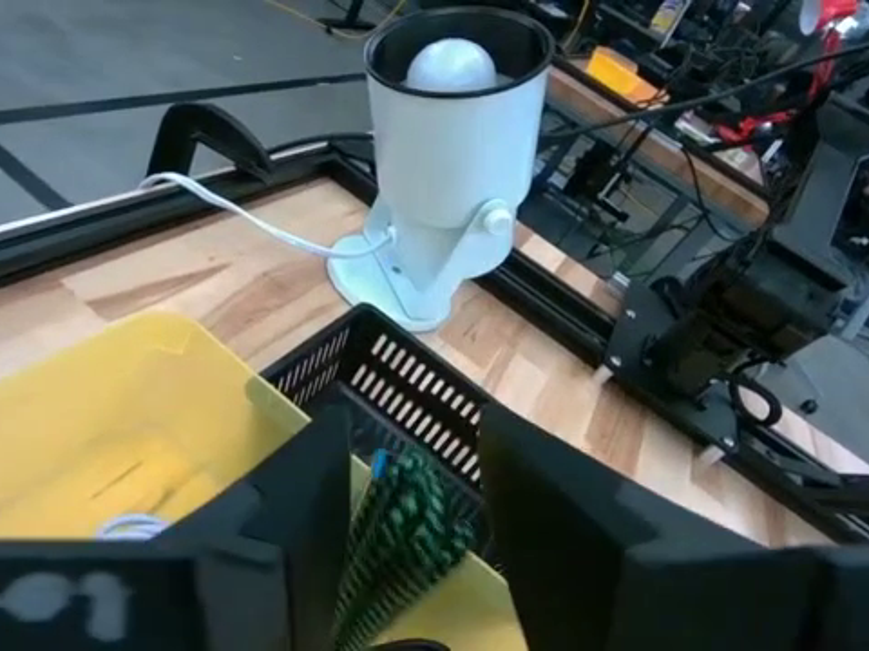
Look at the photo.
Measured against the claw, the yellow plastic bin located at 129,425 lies left.
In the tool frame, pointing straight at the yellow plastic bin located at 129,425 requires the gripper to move down.
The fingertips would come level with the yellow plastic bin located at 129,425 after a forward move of 13.6 cm.
